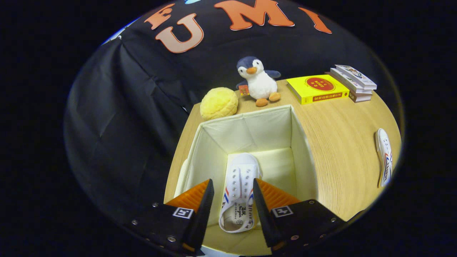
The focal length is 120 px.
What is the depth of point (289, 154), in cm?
27.8
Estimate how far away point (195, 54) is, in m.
0.542
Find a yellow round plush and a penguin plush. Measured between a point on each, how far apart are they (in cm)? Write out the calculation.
Yellow round plush: pixel (218, 103), depth ~ 42.1 cm
Penguin plush: pixel (258, 82), depth ~ 40.4 cm
Difference in the image plane ~ 17.8 cm
Depth difference = 42.1 - 40.4 = 1.7 cm
Total distance = sqrt(difference in the image plane**2 + depth difference**2) = sqrt(17.8**2 + 1.7**2) = 17.9 cm
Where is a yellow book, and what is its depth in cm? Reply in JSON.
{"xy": [318, 88], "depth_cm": 35.5}
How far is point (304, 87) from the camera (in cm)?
38.6
